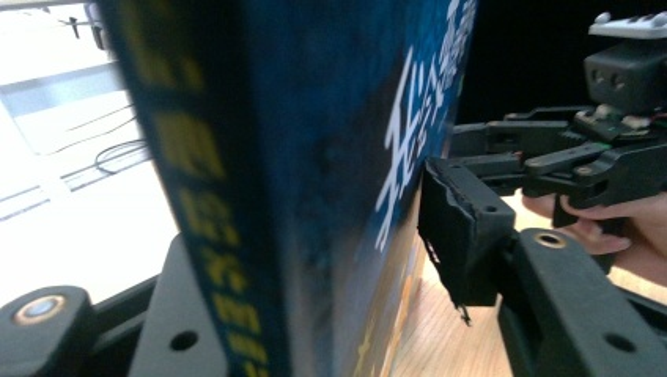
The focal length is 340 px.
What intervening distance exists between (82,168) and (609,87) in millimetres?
1975

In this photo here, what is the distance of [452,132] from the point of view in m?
0.234

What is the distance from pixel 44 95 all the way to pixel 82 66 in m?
0.208

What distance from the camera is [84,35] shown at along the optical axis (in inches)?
128.52

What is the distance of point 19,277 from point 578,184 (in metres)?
0.460

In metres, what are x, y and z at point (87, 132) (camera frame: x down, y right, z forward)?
(-0.321, -1.411, 1.942)

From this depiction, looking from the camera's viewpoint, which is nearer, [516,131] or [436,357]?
[516,131]

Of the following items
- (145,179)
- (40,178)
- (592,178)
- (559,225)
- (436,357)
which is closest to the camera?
(592,178)

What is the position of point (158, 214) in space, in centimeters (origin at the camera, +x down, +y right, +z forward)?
(3.0, -20.6, 40.1)

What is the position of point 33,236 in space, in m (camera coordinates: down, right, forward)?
(0.053, -0.329, 0.371)

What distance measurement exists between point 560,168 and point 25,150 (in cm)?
201.3

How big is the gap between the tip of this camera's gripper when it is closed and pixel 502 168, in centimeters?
11.3

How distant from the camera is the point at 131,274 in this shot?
328 mm

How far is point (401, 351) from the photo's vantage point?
0.268 metres

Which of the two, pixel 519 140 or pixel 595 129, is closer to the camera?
pixel 595 129

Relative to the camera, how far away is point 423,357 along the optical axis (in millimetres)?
263

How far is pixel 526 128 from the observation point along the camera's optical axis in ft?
0.753

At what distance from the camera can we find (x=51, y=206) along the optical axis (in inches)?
16.33

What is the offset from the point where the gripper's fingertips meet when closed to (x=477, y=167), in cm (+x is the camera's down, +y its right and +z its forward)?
(-1.4, 7.0, 7.7)

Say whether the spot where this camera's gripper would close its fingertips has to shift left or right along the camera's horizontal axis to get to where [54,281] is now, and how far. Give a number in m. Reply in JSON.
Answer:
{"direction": "left", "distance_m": 0.275}

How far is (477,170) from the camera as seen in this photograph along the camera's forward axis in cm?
19.0

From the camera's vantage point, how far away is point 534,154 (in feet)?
0.777

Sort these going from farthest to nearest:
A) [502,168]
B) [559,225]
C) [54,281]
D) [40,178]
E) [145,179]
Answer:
[40,178] > [145,179] > [54,281] > [559,225] > [502,168]

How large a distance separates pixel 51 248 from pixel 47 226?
4.4 cm

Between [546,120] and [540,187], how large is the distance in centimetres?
9.3

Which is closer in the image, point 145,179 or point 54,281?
point 54,281

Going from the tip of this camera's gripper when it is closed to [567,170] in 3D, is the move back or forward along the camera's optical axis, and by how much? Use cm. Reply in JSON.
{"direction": "forward", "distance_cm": 6.7}
